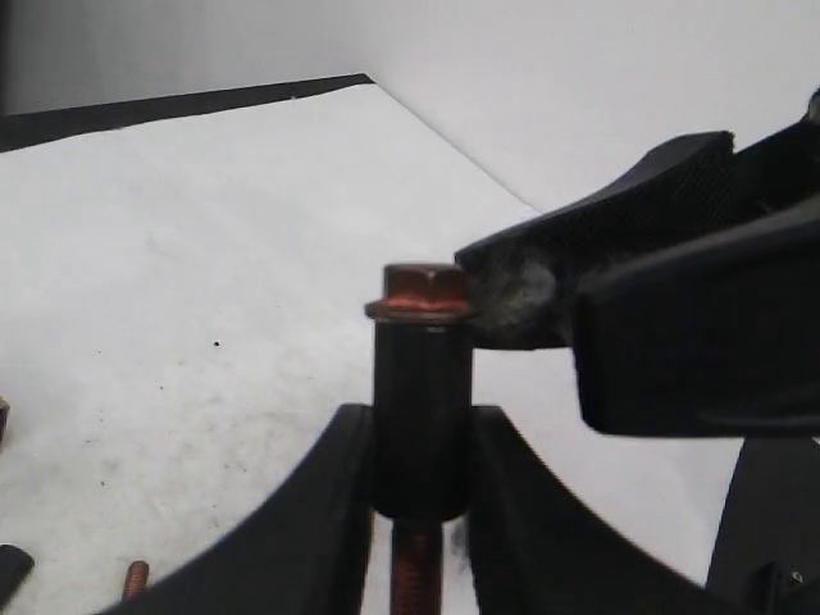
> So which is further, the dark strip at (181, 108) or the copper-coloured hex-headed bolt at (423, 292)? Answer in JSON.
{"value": "dark strip"}
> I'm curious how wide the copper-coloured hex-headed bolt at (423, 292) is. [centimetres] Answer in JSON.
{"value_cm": 1.5}
